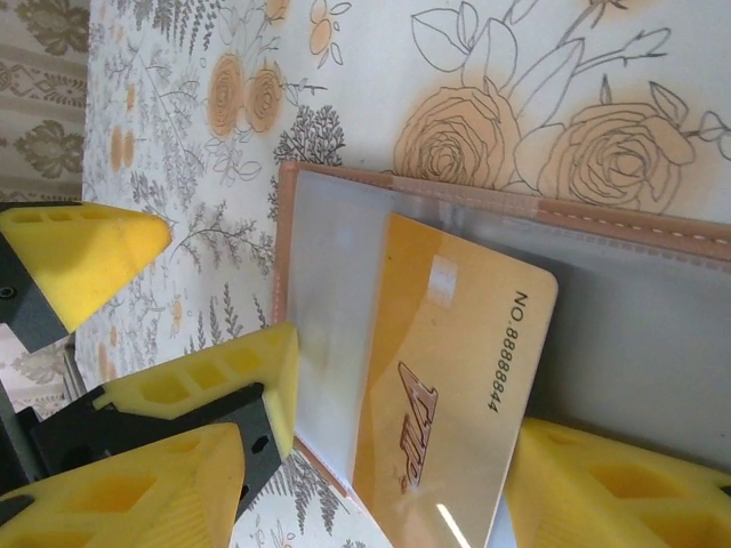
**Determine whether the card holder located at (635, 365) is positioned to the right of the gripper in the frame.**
yes

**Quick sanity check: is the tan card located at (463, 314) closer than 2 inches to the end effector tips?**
yes

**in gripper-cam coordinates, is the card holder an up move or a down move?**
up

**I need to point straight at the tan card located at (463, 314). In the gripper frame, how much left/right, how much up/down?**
right by 0.7 inches / up by 0.9 inches

